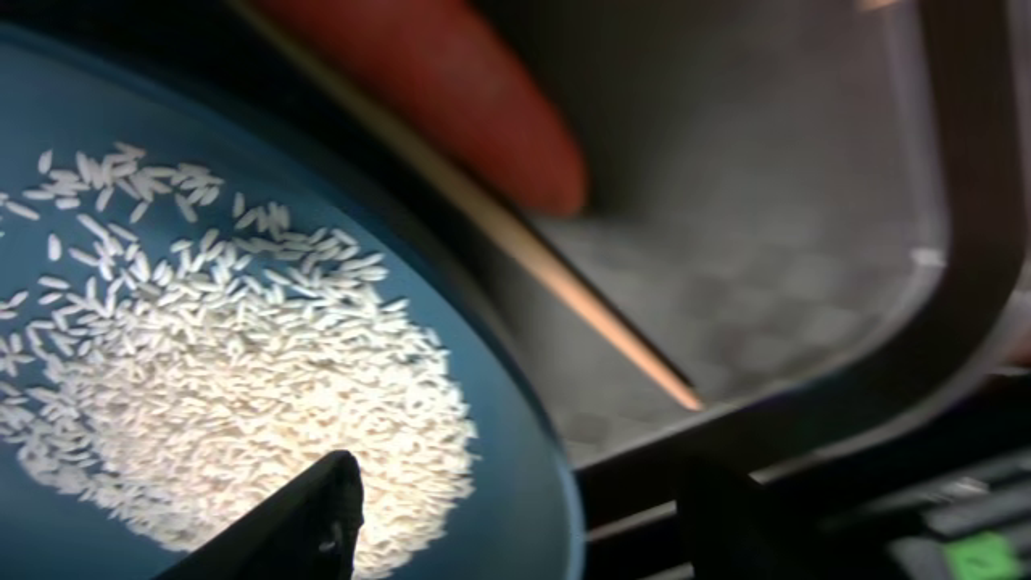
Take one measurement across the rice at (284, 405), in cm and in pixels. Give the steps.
True span ≈ 12.1 cm
Endpoints: (40, 277), (461, 498)
Span in pixels = √((461 - 40)² + (498 - 277)²) = 475 px
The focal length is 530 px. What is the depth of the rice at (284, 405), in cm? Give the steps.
Distance = focal length × true span / span in pixels = 530 × 12.1 / 475 = 13.5 cm
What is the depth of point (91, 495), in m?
0.163
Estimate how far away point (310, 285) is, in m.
0.123
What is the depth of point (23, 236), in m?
0.118
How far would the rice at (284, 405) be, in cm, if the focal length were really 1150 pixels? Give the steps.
Distance = focal length × true span / span in pixels = 1150 × 12.1 / 475 = 29.3 cm
